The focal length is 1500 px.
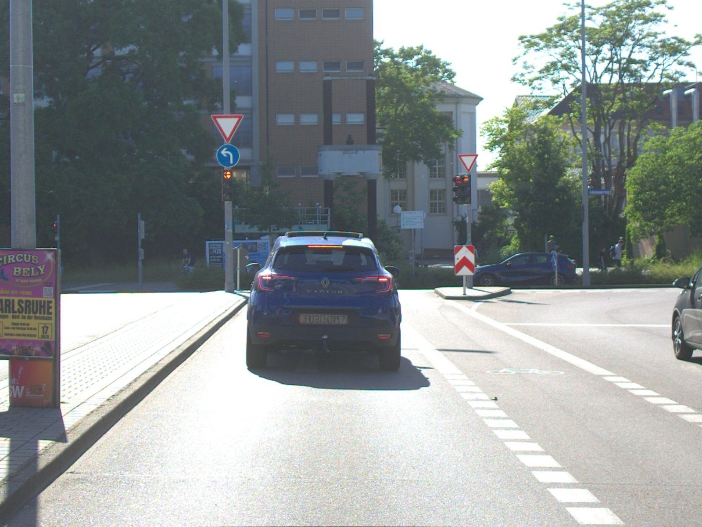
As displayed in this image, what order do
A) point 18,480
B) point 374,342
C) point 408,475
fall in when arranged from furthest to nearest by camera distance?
point 374,342, point 408,475, point 18,480

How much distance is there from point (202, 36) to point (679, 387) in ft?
214

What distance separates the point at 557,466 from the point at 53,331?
4.17 meters

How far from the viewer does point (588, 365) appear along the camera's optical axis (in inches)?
744

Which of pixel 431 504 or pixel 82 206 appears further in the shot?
pixel 82 206

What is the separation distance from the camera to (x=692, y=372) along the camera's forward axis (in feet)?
59.2

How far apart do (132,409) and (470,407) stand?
3235 mm

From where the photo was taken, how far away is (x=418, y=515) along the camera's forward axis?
27.8ft

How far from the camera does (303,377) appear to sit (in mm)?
16459

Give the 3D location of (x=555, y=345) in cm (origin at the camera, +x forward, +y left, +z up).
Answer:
(2223, -302, -120)

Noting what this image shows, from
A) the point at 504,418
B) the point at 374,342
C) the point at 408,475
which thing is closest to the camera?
the point at 408,475

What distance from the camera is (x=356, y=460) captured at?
34.5ft

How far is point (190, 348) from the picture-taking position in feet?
61.4

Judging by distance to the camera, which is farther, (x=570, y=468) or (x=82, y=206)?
(x=82, y=206)

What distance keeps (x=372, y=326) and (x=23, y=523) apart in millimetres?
8799

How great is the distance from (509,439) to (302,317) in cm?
528

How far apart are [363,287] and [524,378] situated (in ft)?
6.87

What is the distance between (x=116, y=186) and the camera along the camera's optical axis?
2979 inches

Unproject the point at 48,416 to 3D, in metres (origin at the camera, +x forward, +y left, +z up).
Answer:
(11.56, 2.33, -1.18)

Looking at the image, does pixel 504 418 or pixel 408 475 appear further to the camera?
pixel 504 418

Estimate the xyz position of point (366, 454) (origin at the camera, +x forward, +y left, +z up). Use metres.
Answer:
(10.81, -0.11, -1.36)

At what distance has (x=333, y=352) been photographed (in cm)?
1684

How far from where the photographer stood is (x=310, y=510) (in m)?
8.64
